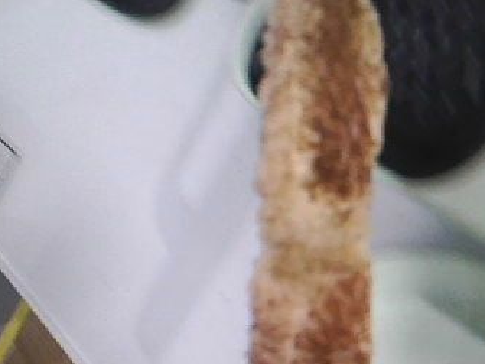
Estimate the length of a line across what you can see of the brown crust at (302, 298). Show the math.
True span: about 1.3 cm
Opposite edges: (252, 296), (368, 301)
Span in the image = sqrt((368 - 252)^2 + (301 - 296)^2) = 116 px
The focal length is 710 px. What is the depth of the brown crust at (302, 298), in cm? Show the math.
Depth = focal length * true span / span in the image = 710 * 1.3 / 116 = 8.0 cm
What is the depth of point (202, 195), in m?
0.424
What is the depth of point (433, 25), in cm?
28.1
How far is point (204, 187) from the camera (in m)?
0.425
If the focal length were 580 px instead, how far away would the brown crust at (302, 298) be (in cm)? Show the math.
Depth = focal length * true span / span in the image = 580 * 1.3 / 116 = 6.5 cm
